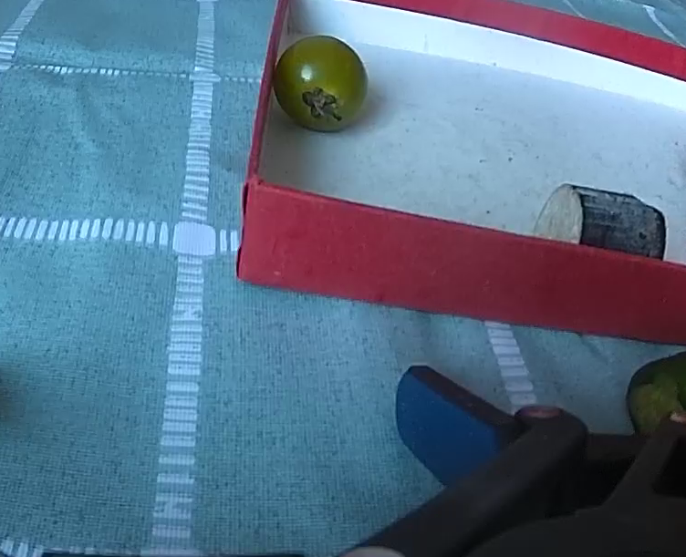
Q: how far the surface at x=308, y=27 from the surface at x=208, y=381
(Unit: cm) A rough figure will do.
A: approximately 21cm
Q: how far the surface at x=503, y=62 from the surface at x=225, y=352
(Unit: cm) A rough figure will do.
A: approximately 23cm
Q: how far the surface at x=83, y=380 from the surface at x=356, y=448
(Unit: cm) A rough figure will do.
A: approximately 7cm
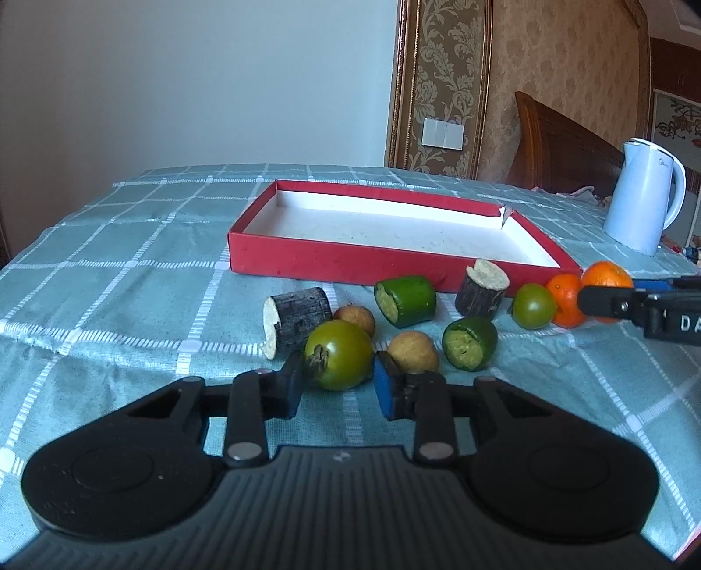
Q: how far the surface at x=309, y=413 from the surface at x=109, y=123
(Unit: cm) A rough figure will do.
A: approximately 92cm
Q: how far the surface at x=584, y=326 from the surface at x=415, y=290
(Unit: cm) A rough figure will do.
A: approximately 17cm
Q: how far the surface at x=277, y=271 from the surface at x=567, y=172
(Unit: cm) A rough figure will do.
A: approximately 160cm
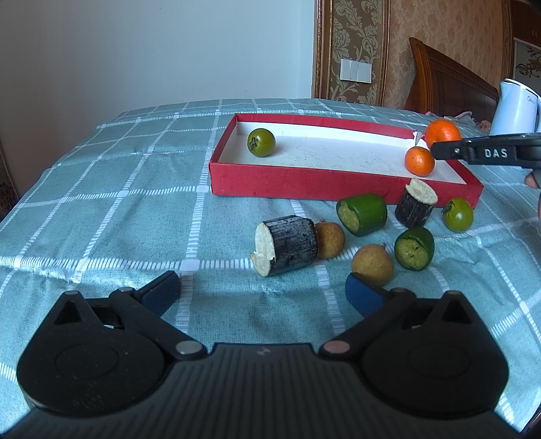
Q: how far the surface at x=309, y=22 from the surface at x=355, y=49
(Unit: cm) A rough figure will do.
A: approximately 23cm
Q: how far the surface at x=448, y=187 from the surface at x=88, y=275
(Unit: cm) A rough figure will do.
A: approximately 34cm
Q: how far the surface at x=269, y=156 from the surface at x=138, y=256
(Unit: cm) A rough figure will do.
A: approximately 20cm
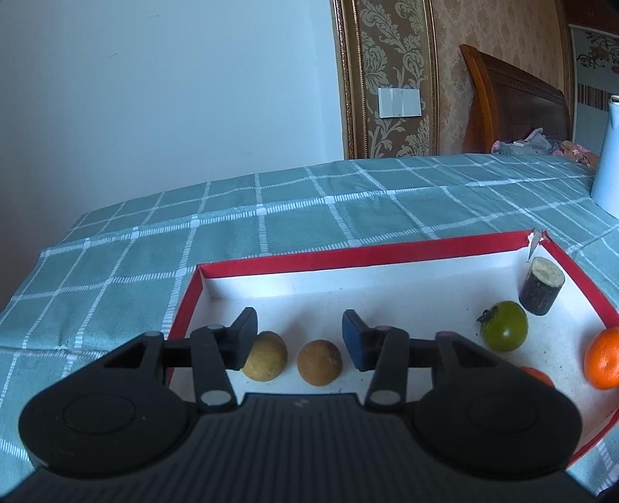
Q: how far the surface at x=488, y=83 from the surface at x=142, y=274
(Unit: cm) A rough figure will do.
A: approximately 125cm
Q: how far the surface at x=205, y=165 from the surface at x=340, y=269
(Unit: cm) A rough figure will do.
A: approximately 58cm
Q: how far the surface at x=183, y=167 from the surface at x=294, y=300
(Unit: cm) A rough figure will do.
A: approximately 58cm
